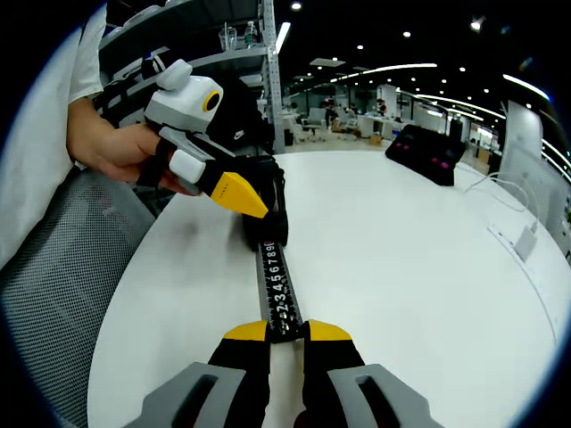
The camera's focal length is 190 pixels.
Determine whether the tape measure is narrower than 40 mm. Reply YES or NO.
YES
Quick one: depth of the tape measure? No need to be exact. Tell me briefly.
Depth: 118 mm.
